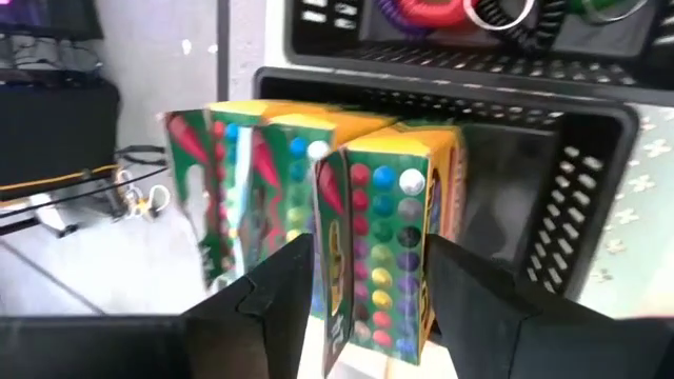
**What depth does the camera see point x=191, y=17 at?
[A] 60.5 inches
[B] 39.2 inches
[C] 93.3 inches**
[A]

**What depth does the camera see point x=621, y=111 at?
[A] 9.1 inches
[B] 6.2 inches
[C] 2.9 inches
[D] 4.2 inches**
[D]

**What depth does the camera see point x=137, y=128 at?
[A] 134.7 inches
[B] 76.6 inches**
[B]

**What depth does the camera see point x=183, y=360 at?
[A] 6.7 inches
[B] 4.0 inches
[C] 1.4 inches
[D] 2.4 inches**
[C]

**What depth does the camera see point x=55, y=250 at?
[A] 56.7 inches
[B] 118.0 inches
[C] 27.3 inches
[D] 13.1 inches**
[B]

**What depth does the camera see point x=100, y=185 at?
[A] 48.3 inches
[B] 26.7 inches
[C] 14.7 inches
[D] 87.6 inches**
[D]

